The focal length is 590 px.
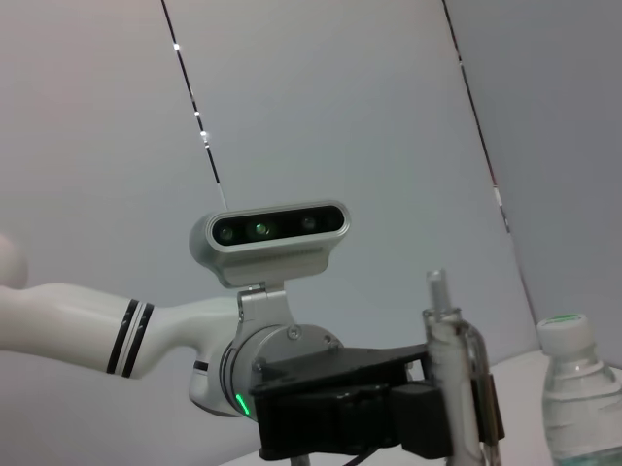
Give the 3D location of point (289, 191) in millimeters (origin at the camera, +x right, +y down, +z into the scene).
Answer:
(-42, -63, 858)

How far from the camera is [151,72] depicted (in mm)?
826

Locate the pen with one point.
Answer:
(452, 383)

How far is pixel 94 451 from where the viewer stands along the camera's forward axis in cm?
80.1

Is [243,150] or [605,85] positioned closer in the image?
[605,85]

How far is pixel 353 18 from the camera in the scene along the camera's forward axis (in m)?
0.879

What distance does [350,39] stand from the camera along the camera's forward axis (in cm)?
87.7

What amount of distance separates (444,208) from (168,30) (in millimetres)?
477

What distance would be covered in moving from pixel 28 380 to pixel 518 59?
2.518 ft

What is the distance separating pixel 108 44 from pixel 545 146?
1.976 ft

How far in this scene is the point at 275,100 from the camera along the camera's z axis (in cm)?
85.7

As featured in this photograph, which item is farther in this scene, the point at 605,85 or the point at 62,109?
the point at 62,109

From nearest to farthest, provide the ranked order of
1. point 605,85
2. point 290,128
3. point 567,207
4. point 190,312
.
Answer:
point 190,312 → point 605,85 → point 567,207 → point 290,128

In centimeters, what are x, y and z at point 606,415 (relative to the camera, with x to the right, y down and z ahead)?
(18.0, 11.3, 37.1)

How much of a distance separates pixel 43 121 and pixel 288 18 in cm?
36.9

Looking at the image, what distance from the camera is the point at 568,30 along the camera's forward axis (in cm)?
66.1

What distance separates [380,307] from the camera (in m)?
0.881

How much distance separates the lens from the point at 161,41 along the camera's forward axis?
830 millimetres
